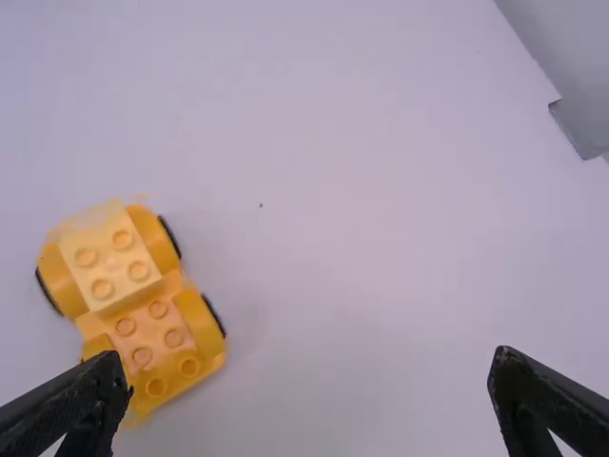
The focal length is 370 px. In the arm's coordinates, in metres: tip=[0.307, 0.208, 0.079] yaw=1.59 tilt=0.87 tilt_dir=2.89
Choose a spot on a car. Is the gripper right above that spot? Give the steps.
Car: at (110, 273)
Spot straight below the gripper: (244, 374)
Offset right in the image: about -0.065 m
Offset up in the image: about 0.040 m
Image right, in the arm's axes = (cos(yaw), sin(yaw)) = (cos(1.59), sin(1.59)) = (-0.019, 1.000)
Image up, in the arm's axes = (-sin(yaw), cos(yaw)) = (-1.000, -0.019)
Move = offset right * image right + offset up * image up = -0.065 * (-0.019, 1.000) + 0.040 * (-1.000, -0.019) = (-0.039, -0.066) m
Target = tip + move = (0.307, 0.208) + (-0.039, -0.066) = (0.268, 0.142) m
Distance to move = sqrt((-0.039)^2 + (-0.066)^2) = 0.077 m
Lined up (within 0.02 m)? 0.077 >= 0.02, so no
